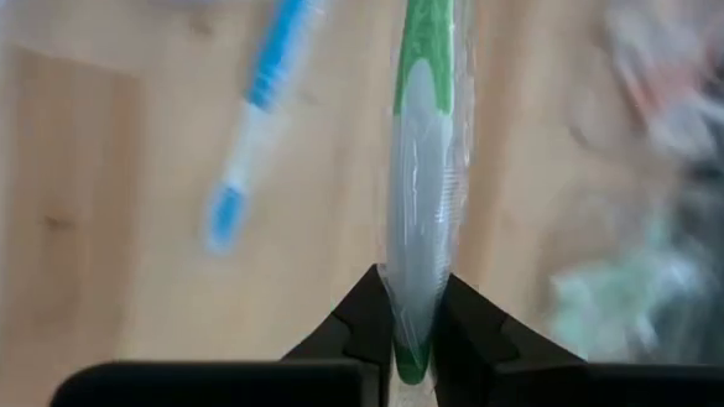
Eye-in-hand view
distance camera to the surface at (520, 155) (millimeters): 287
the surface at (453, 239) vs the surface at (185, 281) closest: surface at (185, 281)
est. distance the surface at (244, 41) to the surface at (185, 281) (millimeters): 107
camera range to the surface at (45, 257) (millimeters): 147
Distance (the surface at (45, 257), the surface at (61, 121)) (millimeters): 50
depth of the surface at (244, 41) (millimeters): 174
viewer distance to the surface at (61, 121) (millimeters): 145
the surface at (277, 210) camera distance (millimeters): 194
